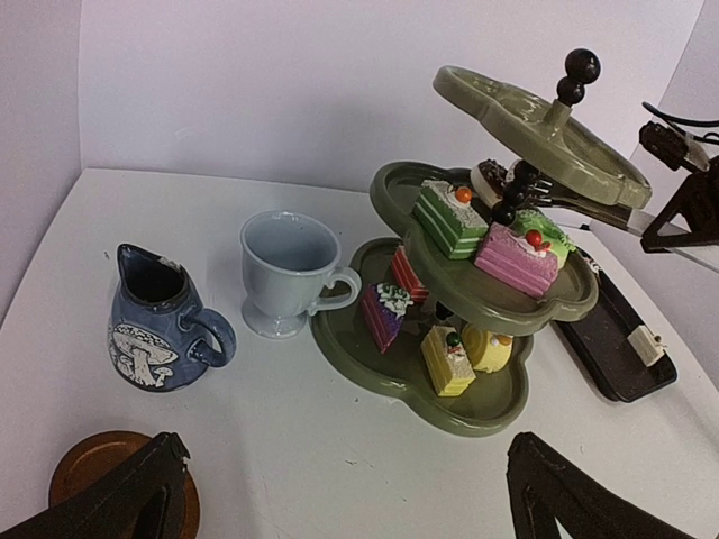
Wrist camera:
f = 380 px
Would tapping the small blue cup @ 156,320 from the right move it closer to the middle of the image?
no
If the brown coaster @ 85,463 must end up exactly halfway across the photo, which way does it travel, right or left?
right
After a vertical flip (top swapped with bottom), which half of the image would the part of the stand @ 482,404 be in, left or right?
right
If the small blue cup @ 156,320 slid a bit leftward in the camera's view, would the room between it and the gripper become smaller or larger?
larger
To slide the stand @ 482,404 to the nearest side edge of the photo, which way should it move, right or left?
right
